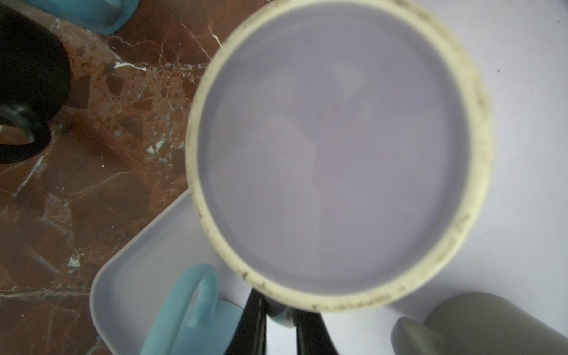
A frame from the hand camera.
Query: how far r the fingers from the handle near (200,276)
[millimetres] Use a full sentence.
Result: The straight-line distance between the gripper tips and the handle near (200,276) is 53 mm.
